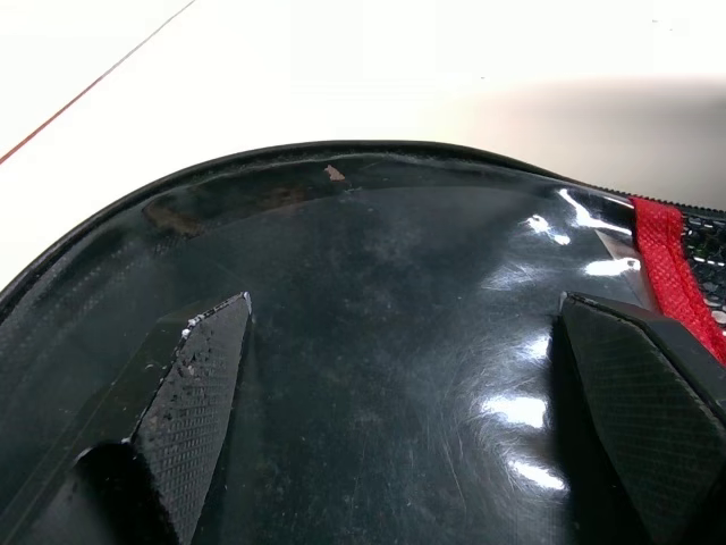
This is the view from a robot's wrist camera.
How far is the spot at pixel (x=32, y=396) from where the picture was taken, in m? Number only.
0.097
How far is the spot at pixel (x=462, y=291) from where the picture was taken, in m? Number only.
0.110
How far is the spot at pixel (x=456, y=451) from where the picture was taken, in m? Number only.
0.087
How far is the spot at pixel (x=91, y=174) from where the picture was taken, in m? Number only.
0.163
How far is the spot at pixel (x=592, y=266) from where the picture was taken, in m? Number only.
0.112
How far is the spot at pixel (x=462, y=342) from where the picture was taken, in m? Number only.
0.102
